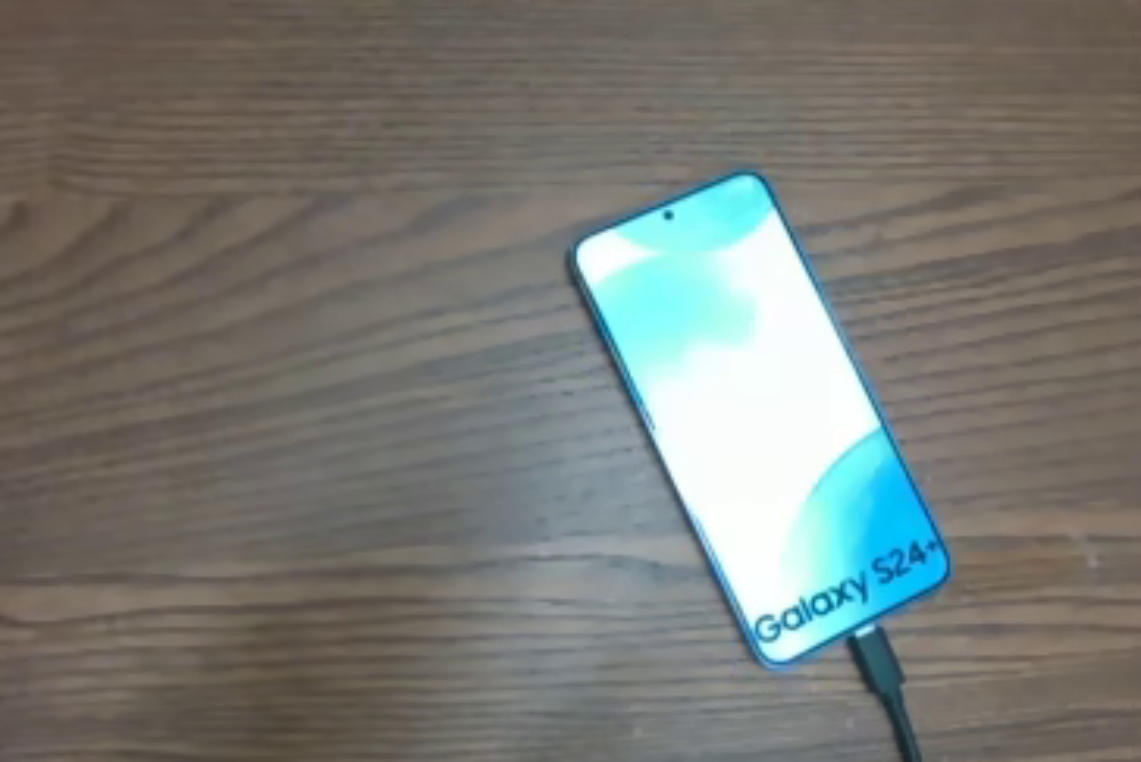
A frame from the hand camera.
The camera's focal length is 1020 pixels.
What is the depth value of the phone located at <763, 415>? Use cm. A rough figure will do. 34 cm.
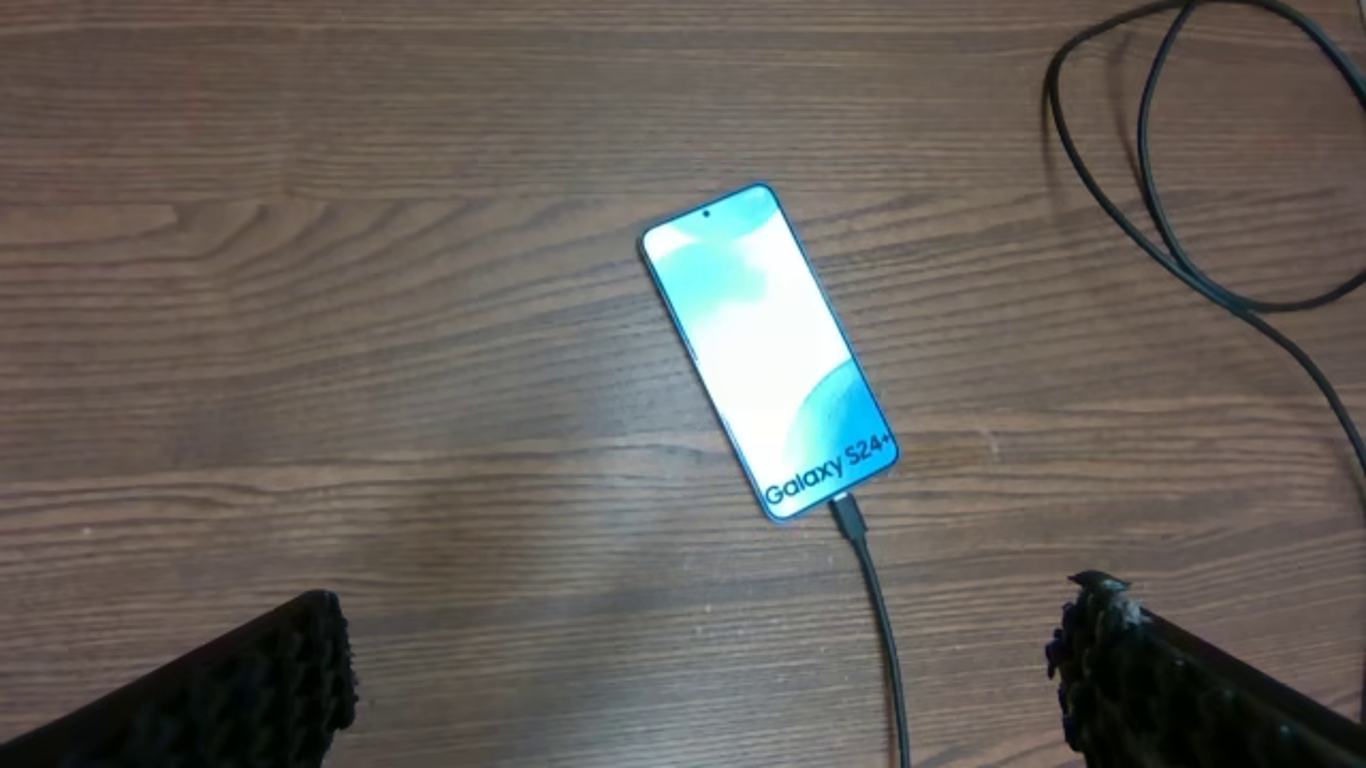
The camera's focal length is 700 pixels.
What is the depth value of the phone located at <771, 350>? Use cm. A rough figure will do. 34 cm.
